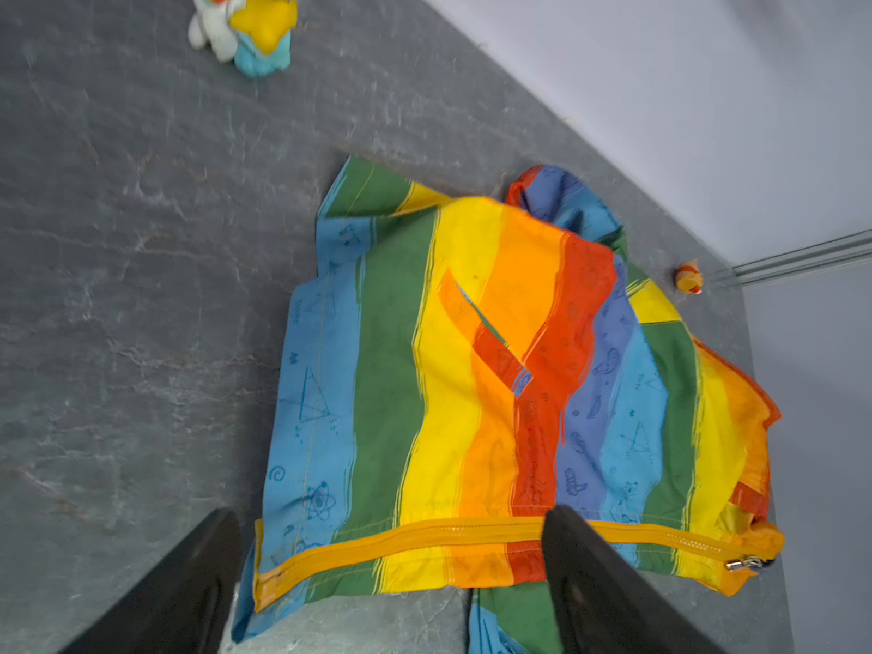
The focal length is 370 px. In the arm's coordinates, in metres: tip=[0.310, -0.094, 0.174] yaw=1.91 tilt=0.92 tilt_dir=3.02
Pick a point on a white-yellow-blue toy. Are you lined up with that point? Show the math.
White-yellow-blue toy: at (245, 34)
Where the gripper would land if lowered vertically: (273, 498)
Gap right in the picture ≈ -0.042 m
Gap up in the picture ≈ 0.249 m
Picture right, in the arm's axes = (cos(yaw), sin(yaw)) = (cos(1.91), sin(1.91)) = (-0.333, 0.943)
Picture up, in the arm's axes = (-sin(yaw), cos(yaw)) = (-0.943, -0.333)
Move = gap right * picture right + gap up * picture up = -0.042 * (-0.333, 0.943) + 0.249 * (-0.943, -0.333) = (-0.221, -0.123) m
New position = tip + move = (0.310, -0.094) + (-0.221, -0.123) = (0.089, -0.217) m
Distance to move = sqrt((-0.221)^2 + (-0.123)^2) = 0.253 m
Lined up (within 0.02 m)? 0.253 >= 0.02, so no
